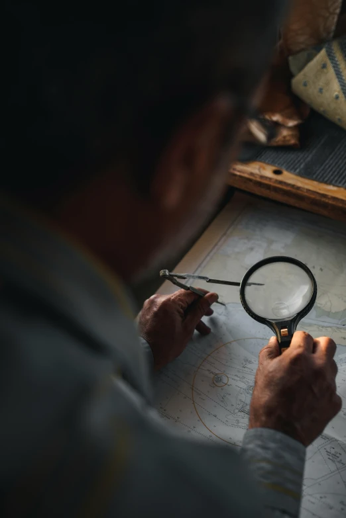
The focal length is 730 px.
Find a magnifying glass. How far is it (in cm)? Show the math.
Position in the image: (279, 295)
Edge pixels: (274, 256), (285, 350)
Size in pixels = √((285 - 274)² + (350 - 256)²) = 95 px
Real size ≈ 11.0 cm
Depth = focal length · real size / size in pixels = 730 · 11.0 / 95 = 84.5 cm
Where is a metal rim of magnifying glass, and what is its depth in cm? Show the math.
Position in the image: (268, 262)
Edge pixels: (240, 287), (316, 294)
Size in pixels = √((316 - 240)² + (294 - 287)²) = 76 px
Real size ≈ 8.8 cm
Depth = focal length · real size / size in pixels = 730 · 8.8 / 76 = 84.5 cm
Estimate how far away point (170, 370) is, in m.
0.847
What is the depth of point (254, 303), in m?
0.847
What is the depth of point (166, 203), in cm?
53.8
